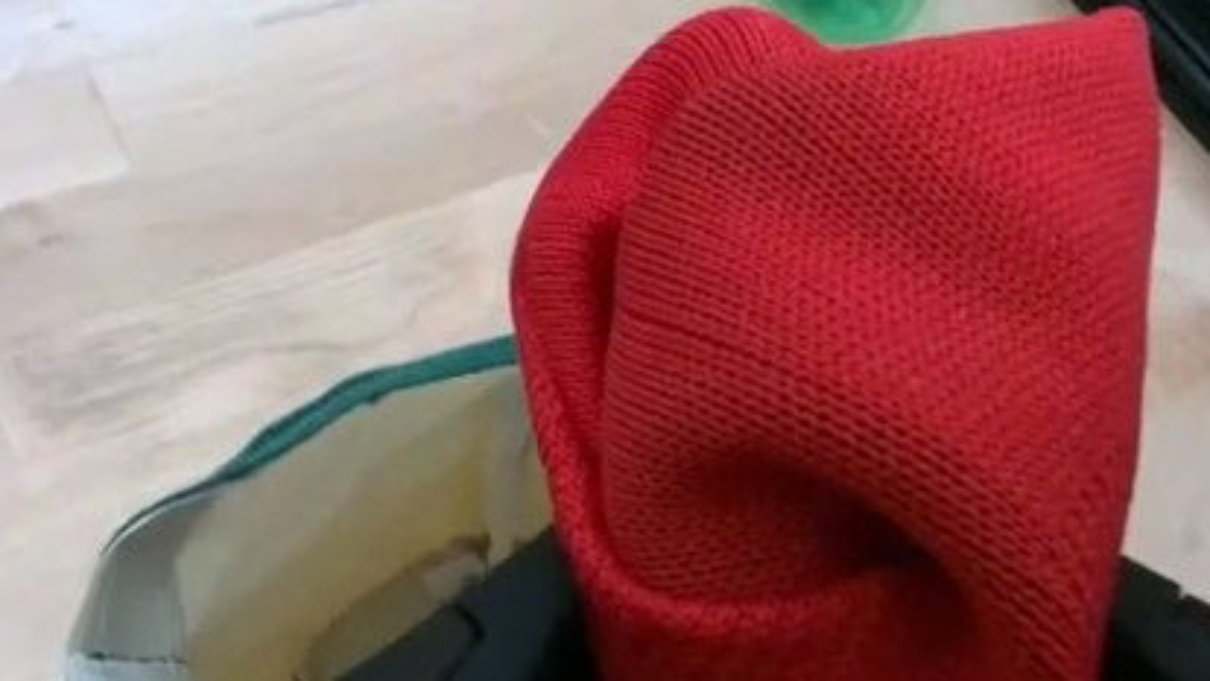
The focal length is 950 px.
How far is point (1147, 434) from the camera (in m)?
0.35
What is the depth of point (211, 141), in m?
0.31
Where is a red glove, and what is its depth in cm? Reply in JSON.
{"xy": [854, 396], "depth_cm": 6.4}
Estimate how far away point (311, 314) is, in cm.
29.3
